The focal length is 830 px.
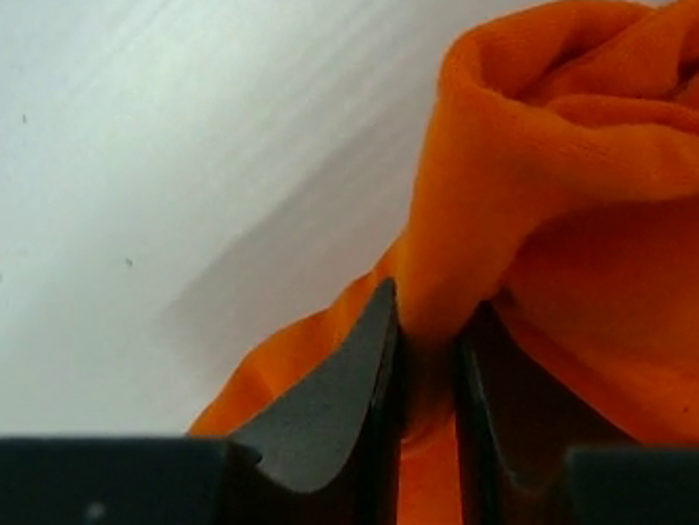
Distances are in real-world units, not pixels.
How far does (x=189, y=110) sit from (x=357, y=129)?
39 mm

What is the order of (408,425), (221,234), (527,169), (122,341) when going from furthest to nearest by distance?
(122,341) > (221,234) > (408,425) > (527,169)

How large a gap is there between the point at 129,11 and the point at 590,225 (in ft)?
0.369

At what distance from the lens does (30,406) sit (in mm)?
240

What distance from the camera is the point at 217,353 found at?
8.42 inches

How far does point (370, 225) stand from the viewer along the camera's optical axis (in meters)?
0.187

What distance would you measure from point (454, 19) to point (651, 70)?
4.5 cm

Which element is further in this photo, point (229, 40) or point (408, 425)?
point (229, 40)

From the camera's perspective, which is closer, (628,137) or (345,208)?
(628,137)

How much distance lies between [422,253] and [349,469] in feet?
0.161

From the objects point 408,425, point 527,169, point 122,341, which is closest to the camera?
point 527,169

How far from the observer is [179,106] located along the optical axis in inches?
7.41

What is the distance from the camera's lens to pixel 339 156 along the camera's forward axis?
18.2 centimetres

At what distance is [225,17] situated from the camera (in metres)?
0.176

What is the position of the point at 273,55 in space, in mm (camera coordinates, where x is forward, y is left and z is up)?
(177, 16, 44)

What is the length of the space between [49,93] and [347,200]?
0.074m

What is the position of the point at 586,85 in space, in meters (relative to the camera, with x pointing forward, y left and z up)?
(0.136, -0.040, 0.030)

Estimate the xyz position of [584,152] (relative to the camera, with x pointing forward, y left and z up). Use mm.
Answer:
(108, -32, 15)

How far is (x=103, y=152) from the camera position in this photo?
7.83 inches

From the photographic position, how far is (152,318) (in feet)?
0.705

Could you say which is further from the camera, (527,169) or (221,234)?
(221,234)

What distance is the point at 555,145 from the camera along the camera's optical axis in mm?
106

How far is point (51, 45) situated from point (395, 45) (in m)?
0.080
